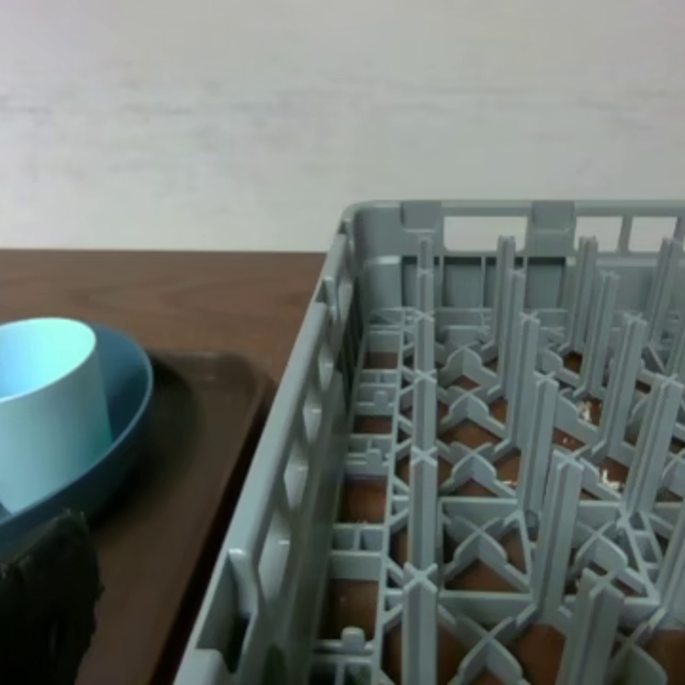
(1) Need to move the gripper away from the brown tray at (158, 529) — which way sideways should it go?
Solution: Right
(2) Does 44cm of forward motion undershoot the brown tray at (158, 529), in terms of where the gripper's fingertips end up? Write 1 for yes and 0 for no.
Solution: 0
